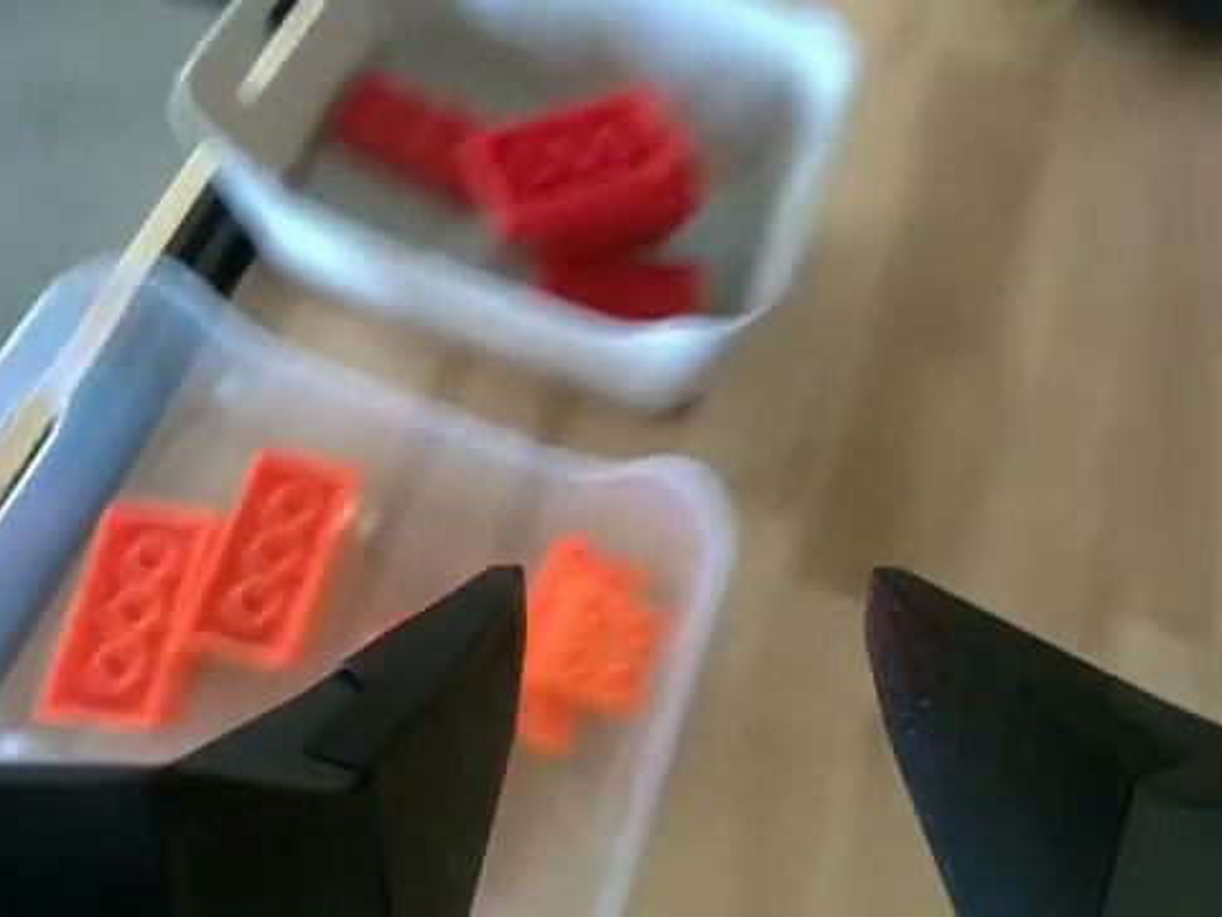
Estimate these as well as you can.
1. If you stuck a marker halfway between the red block at x=115, y=663 and the orange block at x=299, y=500, which side of the marker would the red block at x=115, y=663 be on, left or right?
left
2. To separate the orange block at x=299, y=500 from the red block at x=115, y=663 by inserting the gripper between them, on which side of the orange block at x=299, y=500 does it enter in the image, right or left?
left
